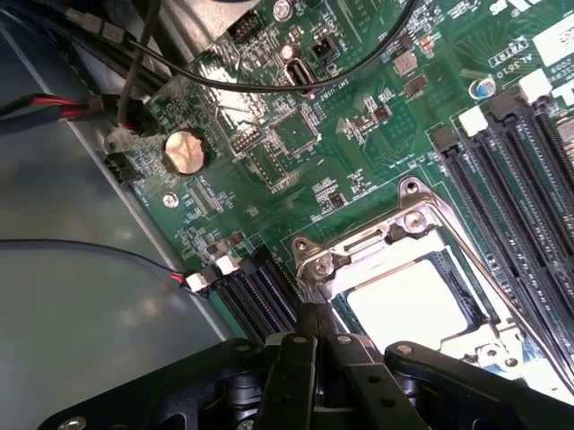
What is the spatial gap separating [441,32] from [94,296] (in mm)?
169

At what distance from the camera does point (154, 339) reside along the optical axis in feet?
0.514

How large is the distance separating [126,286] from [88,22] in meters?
0.104

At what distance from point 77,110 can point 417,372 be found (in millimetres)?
150

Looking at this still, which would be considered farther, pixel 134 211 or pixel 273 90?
pixel 134 211

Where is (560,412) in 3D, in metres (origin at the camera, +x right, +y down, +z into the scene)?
(0.058, 0.041, 0.074)

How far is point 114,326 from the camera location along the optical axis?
0.143 m

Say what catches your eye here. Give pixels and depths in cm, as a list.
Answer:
- cpu (413, 302): 15.6 cm
- motherboard (359, 135): 14.8 cm

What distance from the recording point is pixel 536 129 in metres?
0.128

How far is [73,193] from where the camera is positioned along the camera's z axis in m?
0.157

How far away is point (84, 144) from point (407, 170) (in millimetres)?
155

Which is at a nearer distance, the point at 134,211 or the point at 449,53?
the point at 449,53

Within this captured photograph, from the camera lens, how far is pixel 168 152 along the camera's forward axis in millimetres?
168

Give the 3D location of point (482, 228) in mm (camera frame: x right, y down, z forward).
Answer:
(81, 4, 145)

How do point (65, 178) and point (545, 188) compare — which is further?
point (65, 178)

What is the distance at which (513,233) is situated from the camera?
0.142 meters

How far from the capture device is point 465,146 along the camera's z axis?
0.447 feet

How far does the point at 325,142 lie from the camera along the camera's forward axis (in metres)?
0.153
